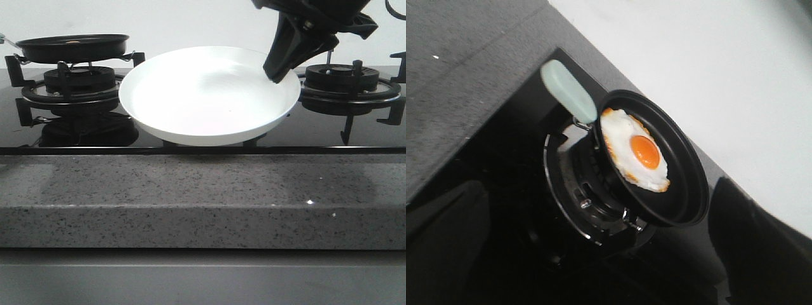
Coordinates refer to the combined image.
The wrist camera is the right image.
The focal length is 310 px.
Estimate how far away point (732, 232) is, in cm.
8.8
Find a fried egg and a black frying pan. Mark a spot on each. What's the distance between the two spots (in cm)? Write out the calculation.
Fried egg: at (636, 150), depth ≈ 33.5 cm
Black frying pan: at (685, 184), depth ≈ 38.1 cm
Gap across the image ≈ 7.7 cm
Depth gap = 38.1 − 33.5 = 4.6 cm
Straight-line distance = √(gap across the image² + depth gap²) = √(7.7² + 4.6²) = 9.0 cm
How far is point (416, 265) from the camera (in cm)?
6.6
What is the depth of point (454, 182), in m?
0.256
